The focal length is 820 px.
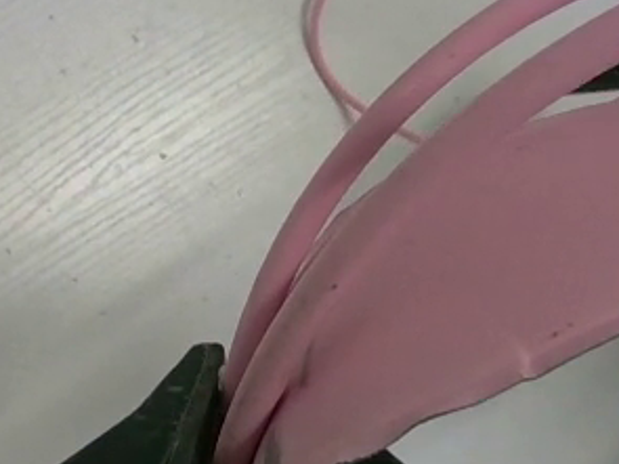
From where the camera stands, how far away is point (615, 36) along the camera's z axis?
3.99 inches

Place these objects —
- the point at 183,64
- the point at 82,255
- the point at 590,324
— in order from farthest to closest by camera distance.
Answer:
the point at 183,64 → the point at 82,255 → the point at 590,324

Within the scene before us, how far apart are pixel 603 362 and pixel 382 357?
1.329 feet

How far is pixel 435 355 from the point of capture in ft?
0.293

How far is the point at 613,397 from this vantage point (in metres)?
0.464

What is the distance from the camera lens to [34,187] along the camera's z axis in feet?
1.030

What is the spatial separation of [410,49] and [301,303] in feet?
1.081

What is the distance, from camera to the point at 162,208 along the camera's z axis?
1.115 feet

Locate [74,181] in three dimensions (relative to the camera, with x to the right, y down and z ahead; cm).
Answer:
(-9.4, -2.0, 32.2)

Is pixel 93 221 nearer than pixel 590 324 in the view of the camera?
No

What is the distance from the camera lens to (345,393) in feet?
0.300

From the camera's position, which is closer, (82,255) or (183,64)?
(82,255)

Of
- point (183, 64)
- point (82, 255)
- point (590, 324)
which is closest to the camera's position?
point (590, 324)

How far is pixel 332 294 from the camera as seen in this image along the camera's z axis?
0.101 meters

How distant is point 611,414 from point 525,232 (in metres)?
0.409

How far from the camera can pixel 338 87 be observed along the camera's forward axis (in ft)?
1.268

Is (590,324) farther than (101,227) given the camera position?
No

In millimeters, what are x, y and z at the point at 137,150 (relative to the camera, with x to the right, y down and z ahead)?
(-72, -34, 337)

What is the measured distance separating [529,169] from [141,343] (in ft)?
0.837

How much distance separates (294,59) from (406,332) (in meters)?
0.300

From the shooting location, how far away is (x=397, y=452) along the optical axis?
1.268 ft

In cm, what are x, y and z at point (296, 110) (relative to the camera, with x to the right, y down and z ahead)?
(-0.7, -5.6, 37.7)
